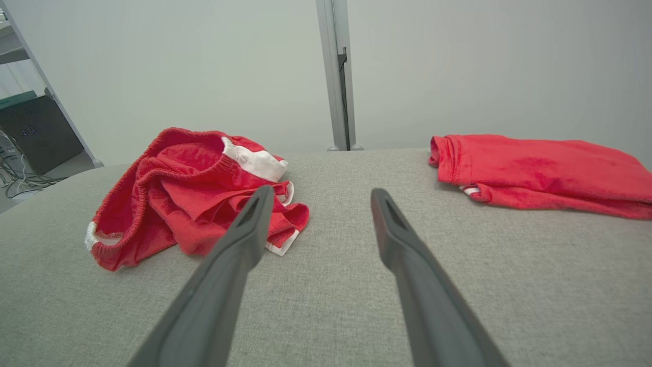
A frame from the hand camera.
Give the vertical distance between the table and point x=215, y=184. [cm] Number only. 6.0
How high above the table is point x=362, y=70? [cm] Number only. 6.3
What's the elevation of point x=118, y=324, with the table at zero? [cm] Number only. 0.0
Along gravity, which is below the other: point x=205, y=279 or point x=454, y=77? point x=454, y=77
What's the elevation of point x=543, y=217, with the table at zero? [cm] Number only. 0.0
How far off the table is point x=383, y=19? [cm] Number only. 16.6
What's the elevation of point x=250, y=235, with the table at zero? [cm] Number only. 12.9
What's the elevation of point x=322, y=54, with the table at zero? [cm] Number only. 10.8
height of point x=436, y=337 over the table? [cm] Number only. 11.8
